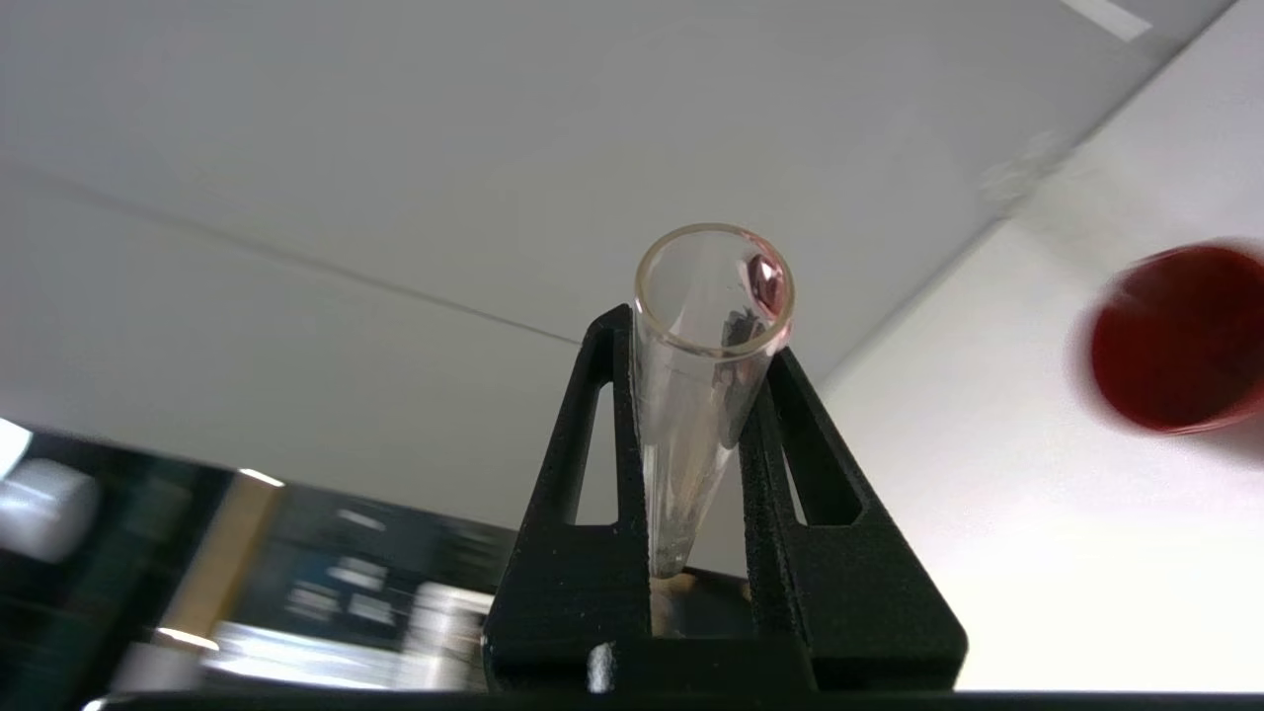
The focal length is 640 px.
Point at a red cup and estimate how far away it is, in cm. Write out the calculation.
Pixel: (1178, 324)
Endpoints: (1177, 248), (1177, 433)
Apparent size = 433 − 248 = 185 px
Physical size ≈ 8.0 cm
Distance from the camera = focal length × physical size ÷ apparent size = 640 × 8.0 ÷ 185 = 27.7 cm
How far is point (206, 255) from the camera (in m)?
0.56
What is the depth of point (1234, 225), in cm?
32.6
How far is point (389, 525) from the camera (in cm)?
217.5
